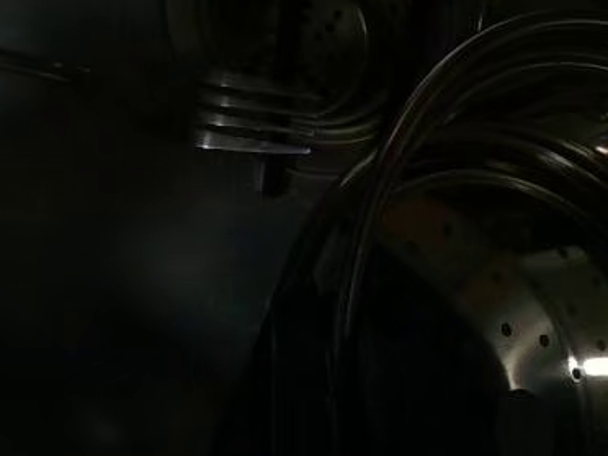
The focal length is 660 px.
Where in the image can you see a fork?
[239,126]

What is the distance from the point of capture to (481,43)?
0.13 metres

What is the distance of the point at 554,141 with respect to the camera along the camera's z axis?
187mm

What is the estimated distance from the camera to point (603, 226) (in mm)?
201

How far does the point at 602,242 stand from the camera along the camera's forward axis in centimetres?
20.3

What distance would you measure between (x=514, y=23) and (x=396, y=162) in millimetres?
55

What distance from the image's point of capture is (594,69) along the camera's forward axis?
0.17 m

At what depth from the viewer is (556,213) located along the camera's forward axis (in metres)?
0.20

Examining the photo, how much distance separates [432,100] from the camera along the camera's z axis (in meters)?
0.12

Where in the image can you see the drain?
[306,7]

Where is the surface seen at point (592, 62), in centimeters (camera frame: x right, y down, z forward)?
(7.0, -4.0, 16.4)

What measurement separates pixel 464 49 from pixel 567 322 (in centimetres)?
11.0

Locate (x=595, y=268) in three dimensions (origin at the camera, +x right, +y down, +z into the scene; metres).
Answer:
(0.088, 0.012, 0.205)

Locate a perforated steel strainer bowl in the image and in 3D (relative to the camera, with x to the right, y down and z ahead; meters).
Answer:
(566, 363), at (0.078, 0.040, 0.203)

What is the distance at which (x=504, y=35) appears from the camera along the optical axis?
0.14m
